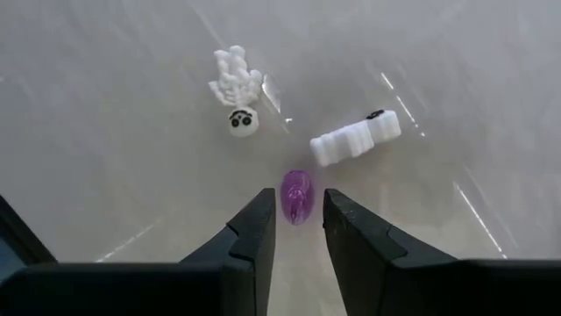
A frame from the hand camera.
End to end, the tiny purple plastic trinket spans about 0.02 m.
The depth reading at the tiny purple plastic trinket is 0.12 m.
